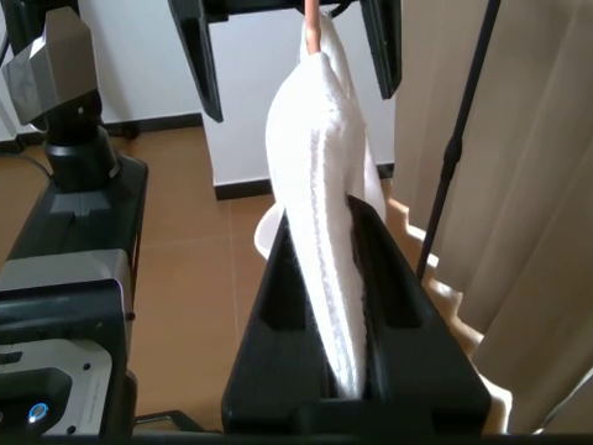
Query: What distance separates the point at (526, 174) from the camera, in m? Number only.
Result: 0.976
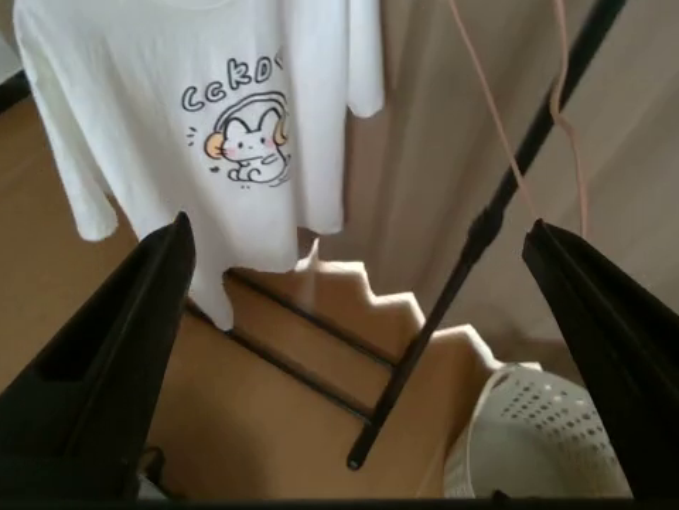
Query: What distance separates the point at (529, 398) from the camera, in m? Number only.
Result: 1.100
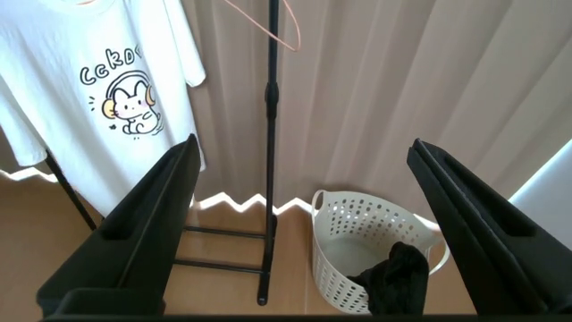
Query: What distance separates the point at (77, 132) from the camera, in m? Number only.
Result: 0.666
